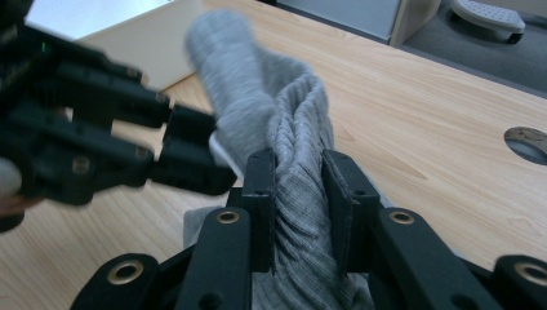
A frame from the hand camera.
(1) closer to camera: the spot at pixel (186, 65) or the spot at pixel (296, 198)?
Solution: The spot at pixel (296, 198).
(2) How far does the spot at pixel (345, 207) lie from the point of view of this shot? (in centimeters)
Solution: 7.7 centimeters.
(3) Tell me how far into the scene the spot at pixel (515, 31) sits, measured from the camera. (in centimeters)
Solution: 143.7 centimeters.
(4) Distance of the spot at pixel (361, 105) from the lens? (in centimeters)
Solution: 30.9 centimeters.
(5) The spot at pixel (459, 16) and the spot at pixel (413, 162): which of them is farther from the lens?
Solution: The spot at pixel (459, 16).
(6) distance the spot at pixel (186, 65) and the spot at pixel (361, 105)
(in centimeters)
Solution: 21.0 centimeters.
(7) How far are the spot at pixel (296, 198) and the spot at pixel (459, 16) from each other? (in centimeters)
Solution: 200.0 centimeters.
